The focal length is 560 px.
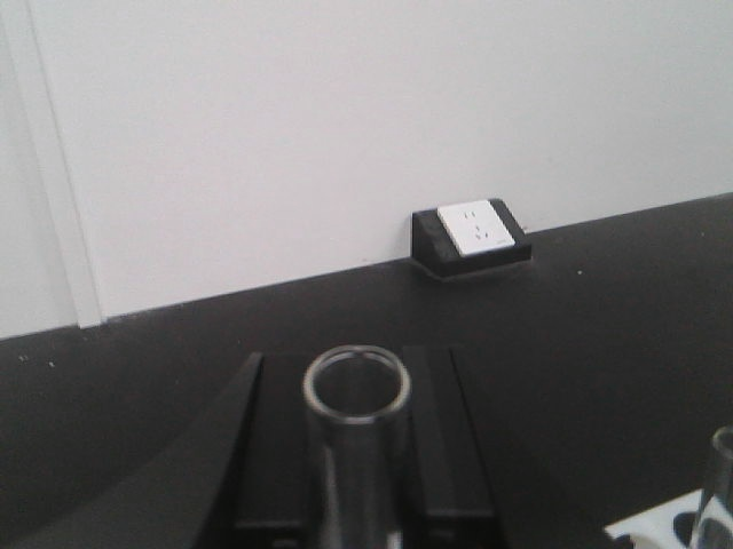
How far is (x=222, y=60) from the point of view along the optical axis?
63.7 centimetres

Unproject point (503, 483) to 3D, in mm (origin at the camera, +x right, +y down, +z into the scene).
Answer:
(21, 33, 80)

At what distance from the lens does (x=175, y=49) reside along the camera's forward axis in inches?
24.26

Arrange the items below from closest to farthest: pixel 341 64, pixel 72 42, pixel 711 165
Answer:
1. pixel 72 42
2. pixel 341 64
3. pixel 711 165

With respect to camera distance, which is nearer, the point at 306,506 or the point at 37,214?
the point at 306,506

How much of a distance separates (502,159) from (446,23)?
0.212 meters

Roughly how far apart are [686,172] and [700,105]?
0.112 metres

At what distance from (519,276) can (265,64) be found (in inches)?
16.37

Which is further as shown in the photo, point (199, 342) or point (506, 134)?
point (506, 134)

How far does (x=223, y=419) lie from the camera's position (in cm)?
9.2

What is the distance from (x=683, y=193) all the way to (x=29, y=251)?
3.303ft

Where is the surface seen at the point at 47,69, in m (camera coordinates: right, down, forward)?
(-0.311, -0.183, 0.575)

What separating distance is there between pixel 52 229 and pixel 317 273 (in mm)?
323

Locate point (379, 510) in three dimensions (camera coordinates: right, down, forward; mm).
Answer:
(4, 41, 90)

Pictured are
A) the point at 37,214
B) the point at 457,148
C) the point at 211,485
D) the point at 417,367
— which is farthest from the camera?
the point at 457,148

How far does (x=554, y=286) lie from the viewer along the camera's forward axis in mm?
718

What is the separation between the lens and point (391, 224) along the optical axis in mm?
793

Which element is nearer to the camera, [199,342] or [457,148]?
[199,342]

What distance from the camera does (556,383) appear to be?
531 millimetres

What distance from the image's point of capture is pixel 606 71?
849mm

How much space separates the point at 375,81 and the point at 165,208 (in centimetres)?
30.1

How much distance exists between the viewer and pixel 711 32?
0.903 metres

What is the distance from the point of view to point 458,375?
10.9cm
